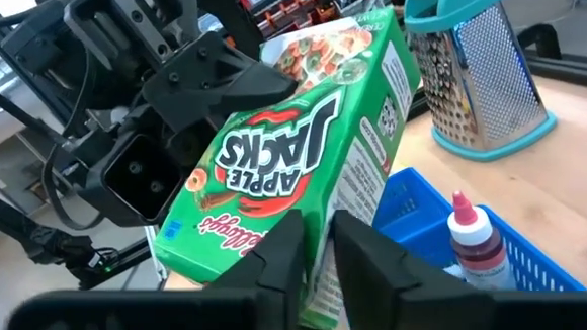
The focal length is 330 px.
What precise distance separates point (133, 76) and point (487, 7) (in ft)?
1.224

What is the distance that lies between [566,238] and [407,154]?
261 millimetres

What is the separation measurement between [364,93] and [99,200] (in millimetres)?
161

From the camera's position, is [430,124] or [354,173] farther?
[430,124]

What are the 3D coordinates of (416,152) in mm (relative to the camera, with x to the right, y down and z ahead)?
(197, -20, 527)

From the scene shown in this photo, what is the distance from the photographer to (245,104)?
0.520ft

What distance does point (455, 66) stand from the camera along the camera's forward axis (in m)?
0.393

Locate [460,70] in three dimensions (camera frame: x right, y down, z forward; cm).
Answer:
(20.0, -11.3, 39.2)

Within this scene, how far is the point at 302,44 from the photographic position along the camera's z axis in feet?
0.539

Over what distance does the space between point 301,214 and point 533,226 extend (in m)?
0.322

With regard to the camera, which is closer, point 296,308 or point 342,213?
point 296,308

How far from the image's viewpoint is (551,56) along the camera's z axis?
1.839 feet

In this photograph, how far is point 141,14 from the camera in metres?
0.168

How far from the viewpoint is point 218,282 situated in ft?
0.196

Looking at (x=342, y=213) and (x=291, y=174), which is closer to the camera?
(x=342, y=213)

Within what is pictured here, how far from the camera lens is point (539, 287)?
0.245 metres

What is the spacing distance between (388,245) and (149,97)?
0.143 metres

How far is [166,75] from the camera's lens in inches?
6.60

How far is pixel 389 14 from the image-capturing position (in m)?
0.149

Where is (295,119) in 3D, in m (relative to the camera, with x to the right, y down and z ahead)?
(0.001, -0.019, 0.137)

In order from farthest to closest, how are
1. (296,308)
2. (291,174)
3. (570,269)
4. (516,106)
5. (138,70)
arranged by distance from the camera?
(516,106)
(570,269)
(138,70)
(291,174)
(296,308)

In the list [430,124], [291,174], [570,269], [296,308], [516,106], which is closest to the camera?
[296,308]

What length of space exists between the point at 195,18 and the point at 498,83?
0.361 metres
